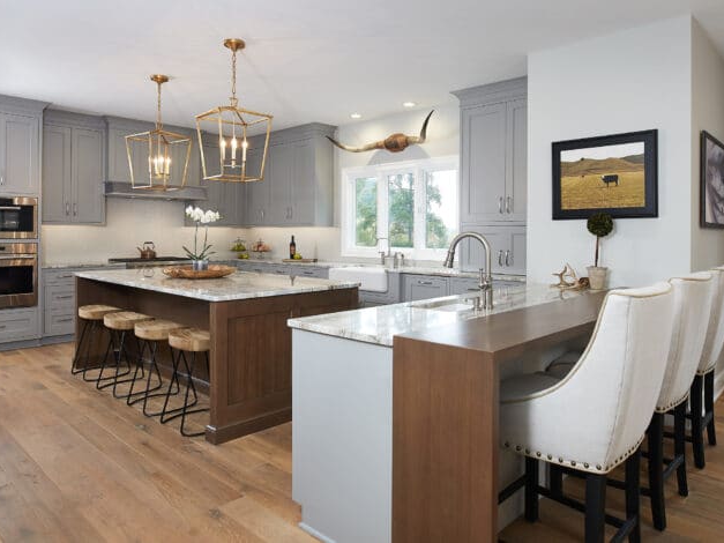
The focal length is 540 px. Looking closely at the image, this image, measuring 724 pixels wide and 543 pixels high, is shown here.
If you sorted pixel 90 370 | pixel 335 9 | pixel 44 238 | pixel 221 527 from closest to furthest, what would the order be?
pixel 221 527 → pixel 335 9 → pixel 90 370 → pixel 44 238

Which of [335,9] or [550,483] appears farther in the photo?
[335,9]

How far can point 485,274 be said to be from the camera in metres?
2.83

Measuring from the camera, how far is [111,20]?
3577 millimetres

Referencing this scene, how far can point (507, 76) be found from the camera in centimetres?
464

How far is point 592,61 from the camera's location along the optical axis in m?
3.74

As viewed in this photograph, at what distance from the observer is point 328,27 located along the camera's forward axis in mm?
3639

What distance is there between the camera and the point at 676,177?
3.40 metres

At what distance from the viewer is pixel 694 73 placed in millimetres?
3359

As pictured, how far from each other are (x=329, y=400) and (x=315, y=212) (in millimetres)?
4873

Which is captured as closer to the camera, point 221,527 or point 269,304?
point 221,527

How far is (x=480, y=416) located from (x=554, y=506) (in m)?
1.18

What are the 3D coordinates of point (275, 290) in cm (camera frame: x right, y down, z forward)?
(-55, 12, 346)

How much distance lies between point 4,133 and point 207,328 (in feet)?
11.4

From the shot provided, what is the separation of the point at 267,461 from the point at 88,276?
275cm

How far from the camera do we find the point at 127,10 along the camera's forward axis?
342cm

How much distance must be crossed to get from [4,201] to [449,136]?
4658 mm

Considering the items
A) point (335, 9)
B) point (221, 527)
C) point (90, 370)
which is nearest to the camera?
point (221, 527)

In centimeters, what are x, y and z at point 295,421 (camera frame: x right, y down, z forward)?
(-28, 63, 230)

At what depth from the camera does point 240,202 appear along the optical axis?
793 centimetres

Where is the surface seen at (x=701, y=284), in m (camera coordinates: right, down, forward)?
(1.42, 0.06, 2.24)

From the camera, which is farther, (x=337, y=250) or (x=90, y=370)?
(x=337, y=250)

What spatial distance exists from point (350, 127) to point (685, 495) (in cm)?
540
